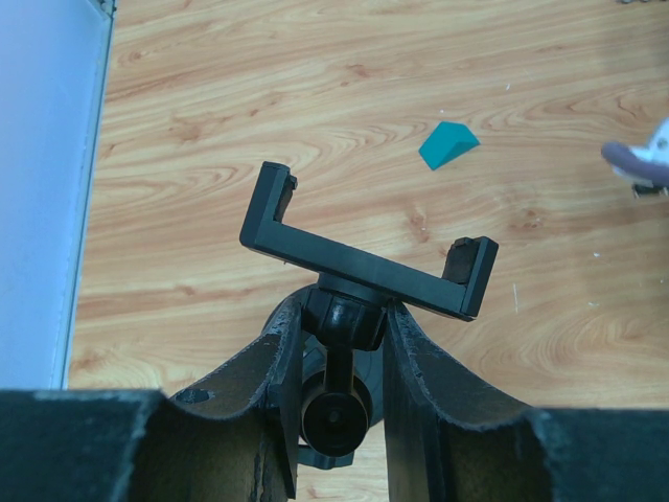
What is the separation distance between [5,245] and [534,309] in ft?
1.53

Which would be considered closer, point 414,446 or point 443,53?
point 414,446

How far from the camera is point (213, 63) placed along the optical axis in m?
0.50

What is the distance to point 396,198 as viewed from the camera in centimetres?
39.5

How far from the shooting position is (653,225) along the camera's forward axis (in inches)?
13.33

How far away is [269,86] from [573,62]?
29.4 centimetres

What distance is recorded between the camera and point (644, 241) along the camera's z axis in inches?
13.23

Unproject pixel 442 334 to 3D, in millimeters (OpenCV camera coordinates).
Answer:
(84, 64, 345)

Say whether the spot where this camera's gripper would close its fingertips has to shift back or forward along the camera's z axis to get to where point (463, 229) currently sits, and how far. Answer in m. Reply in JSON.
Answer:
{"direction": "forward", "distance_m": 0.222}

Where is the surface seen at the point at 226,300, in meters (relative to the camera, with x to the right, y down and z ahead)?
(-0.093, 0.043, 0.396)

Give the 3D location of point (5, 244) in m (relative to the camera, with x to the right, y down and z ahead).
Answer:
(-0.304, -0.006, 0.426)

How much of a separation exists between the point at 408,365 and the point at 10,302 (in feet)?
1.49

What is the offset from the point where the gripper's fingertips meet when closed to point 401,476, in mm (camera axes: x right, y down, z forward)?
(9, 25, -62)

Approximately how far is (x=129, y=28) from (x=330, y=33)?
256mm

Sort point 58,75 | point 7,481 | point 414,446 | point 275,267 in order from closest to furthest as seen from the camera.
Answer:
point 7,481
point 414,446
point 275,267
point 58,75

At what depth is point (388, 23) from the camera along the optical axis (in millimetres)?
468

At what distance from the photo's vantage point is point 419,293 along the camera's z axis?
0.13 metres

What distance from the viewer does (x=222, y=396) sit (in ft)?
0.24

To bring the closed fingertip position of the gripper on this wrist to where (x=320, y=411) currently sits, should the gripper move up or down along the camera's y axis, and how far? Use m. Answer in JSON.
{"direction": "down", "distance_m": 0.024}

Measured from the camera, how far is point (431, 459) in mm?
60

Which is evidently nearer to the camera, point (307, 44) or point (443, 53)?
point (443, 53)

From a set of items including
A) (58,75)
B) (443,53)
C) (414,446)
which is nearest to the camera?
(414,446)

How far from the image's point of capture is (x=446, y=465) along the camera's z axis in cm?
5.3

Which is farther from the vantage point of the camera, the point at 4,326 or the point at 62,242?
the point at 62,242

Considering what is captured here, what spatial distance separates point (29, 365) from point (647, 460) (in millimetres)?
504

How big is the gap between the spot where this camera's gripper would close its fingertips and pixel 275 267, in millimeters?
254

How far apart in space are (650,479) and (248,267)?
385 millimetres
